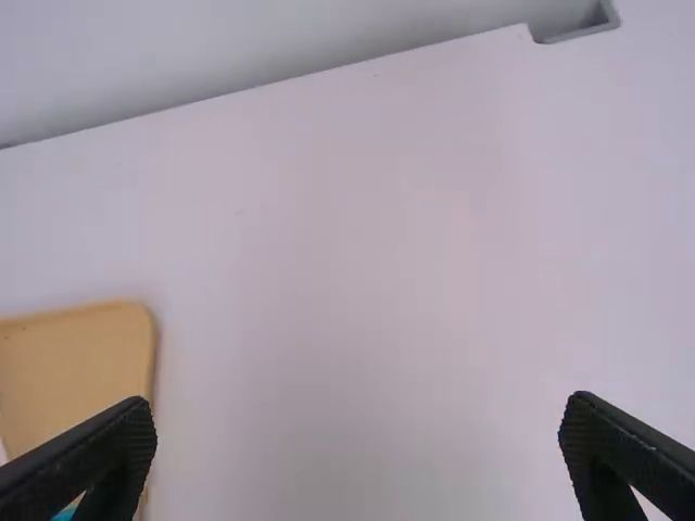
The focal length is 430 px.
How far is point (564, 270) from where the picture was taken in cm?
26.6

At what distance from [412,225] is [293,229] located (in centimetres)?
8.8

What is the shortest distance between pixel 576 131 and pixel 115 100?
42.0cm

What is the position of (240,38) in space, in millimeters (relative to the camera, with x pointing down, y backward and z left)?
(-200, -372, 103)

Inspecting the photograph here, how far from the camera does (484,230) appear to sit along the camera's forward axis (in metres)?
0.287

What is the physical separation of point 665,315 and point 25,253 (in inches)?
18.88

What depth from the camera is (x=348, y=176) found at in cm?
32.7

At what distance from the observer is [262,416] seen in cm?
26.6

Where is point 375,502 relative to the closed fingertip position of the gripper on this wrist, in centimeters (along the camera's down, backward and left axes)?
(9.8, -14.0, -1.0)

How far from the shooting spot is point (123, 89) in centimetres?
40.7

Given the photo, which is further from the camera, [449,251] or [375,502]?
[449,251]

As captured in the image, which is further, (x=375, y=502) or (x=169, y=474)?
(x=169, y=474)

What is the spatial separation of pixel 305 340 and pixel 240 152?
0.581 ft

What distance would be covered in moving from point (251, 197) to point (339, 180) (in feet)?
0.236

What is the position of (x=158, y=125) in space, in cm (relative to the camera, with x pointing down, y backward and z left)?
(-13.0, -39.3, 18.6)

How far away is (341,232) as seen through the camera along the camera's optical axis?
308mm

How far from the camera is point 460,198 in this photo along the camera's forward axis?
301 millimetres

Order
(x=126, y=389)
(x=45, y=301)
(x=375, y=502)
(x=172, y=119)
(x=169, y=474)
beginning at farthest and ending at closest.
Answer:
(x=172, y=119) > (x=45, y=301) > (x=126, y=389) > (x=169, y=474) > (x=375, y=502)

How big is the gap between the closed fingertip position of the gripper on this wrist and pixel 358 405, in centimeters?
17.1

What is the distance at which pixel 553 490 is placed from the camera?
0.726 ft

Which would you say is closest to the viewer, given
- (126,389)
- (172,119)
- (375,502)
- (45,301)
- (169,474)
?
(375,502)

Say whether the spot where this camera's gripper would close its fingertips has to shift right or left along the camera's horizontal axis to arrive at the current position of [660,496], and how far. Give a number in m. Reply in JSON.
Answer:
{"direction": "right", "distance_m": 0.047}

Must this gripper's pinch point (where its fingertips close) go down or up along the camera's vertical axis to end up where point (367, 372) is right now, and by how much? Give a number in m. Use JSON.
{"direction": "down", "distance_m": 0.033}

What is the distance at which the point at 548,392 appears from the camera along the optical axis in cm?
24.0

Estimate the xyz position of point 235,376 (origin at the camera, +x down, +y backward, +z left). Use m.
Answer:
(0.074, -0.280, 0.081)

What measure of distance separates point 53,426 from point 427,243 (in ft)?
0.933
